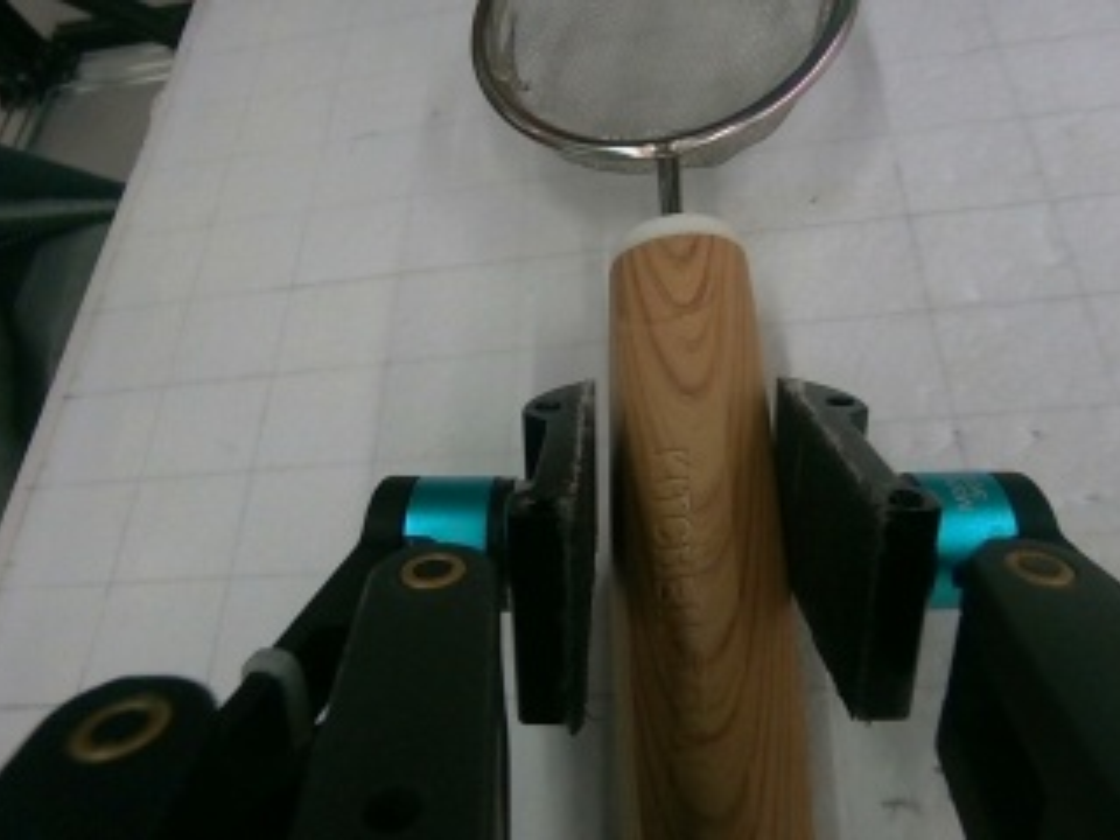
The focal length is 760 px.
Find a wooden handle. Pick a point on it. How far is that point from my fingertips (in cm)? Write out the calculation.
Where the fingertips would meet: at (670, 462), depth ≈ 11.2 cm
Wooden handle: at (708, 659), depth ≈ 8.6 cm
Forward = object depth - fingertip depth = 8.6 - 11.2 = -2.6 cm
Right of the fingertips ≈ 0.2 cm
Down from the fingertips ≈ 2.1 cm
Total distance = sqrt(forward^2 + right^2 + down^2) = sqrt((-2.6)^2 + 0.2^2 + 2.1^2) = 3.3 cm
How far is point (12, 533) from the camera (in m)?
0.139
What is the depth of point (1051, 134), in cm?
13.7
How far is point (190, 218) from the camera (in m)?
0.168
